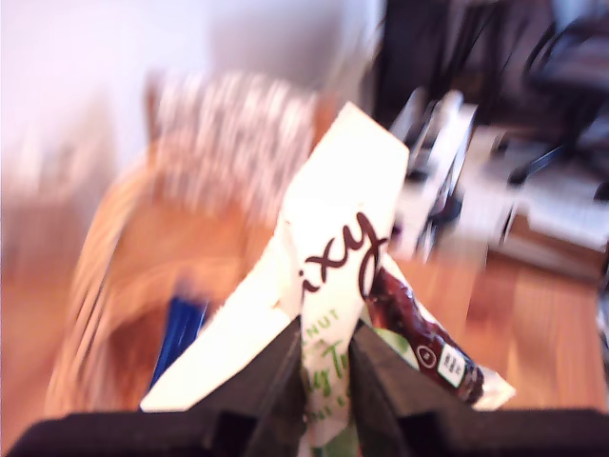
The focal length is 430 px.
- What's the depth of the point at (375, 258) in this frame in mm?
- 119 millimeters
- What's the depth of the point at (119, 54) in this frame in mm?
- 677 millimeters
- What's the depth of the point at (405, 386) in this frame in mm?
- 87 millimeters
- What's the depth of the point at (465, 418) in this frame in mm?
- 56 millimeters
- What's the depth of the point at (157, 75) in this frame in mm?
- 749 millimeters
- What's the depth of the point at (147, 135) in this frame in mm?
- 753 millimeters
